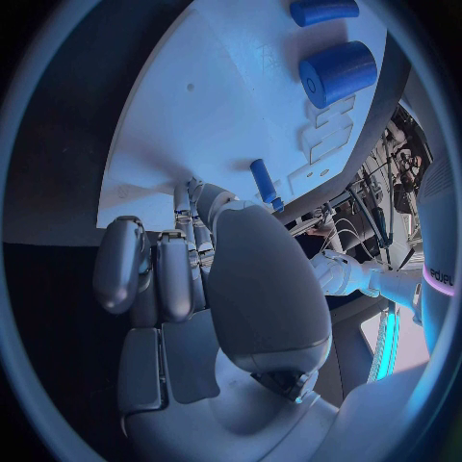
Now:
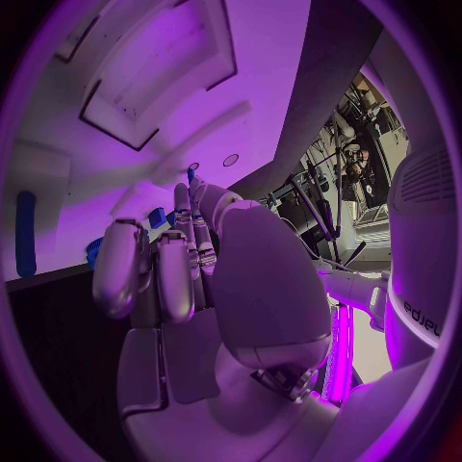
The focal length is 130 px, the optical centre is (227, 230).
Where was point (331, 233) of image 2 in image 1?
[385, 240]
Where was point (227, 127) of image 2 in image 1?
[330, 157]
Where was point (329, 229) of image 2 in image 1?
[383, 236]
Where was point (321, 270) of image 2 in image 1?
[376, 269]
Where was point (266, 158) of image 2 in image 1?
[338, 171]
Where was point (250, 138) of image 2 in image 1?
[335, 160]
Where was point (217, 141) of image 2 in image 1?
[323, 163]
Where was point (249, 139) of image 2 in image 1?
[335, 161]
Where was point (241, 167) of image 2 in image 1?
[324, 177]
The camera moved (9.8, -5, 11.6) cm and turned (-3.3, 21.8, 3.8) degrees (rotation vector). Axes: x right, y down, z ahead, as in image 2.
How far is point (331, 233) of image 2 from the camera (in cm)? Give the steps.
Match in image 1: (385, 240)
Lens distortion: too large to triangulate
Depth by eye ~ 57.1 cm
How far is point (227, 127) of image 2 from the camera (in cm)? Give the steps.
Match in image 1: (330, 157)
Lens distortion: too large to triangulate
Depth by eye ~ 10.2 cm
